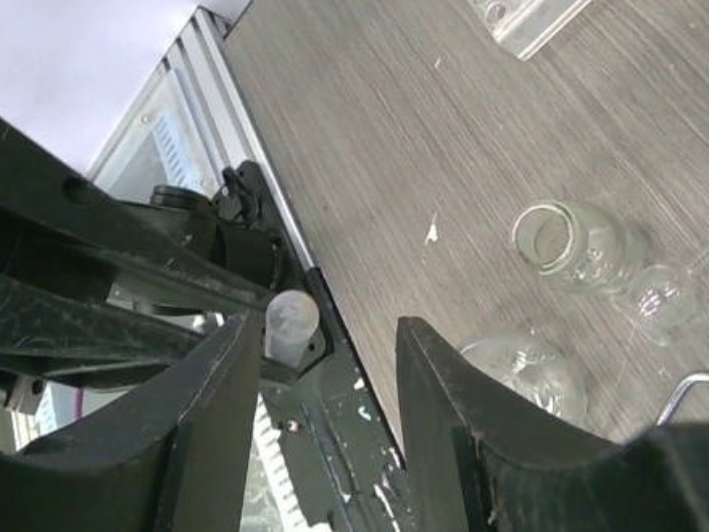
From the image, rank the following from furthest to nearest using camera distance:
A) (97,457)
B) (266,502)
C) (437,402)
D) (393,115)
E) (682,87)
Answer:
(266,502) > (393,115) > (682,87) > (437,402) > (97,457)

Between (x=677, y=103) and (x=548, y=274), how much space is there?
0.422 ft

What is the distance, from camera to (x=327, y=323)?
19.18 inches

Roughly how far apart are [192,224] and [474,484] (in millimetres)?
388

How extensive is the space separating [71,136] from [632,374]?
65.4cm

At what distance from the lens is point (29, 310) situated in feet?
0.528

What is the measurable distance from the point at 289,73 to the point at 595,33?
27.1 centimetres

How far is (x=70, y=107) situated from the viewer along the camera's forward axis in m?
0.698

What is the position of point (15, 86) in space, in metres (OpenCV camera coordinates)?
(-0.358, -0.189, 0.649)

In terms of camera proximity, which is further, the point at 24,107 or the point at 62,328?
the point at 24,107

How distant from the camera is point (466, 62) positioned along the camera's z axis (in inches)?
16.90

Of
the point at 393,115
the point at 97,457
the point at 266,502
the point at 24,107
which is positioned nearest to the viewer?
the point at 97,457

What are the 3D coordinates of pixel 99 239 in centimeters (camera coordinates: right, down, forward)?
(-7.1, -0.7, 17.4)

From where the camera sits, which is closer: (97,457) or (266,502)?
(97,457)

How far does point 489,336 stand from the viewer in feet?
1.304

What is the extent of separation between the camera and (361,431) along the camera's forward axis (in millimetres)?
456

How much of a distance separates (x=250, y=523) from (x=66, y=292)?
38.4cm

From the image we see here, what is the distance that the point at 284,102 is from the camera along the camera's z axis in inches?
21.82

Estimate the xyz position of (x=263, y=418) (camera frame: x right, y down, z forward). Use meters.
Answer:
(-0.075, 0.126, 0.523)

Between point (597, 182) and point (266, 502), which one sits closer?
point (597, 182)

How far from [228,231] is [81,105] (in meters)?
0.346

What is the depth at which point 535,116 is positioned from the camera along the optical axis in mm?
392

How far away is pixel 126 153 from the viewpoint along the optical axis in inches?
28.90
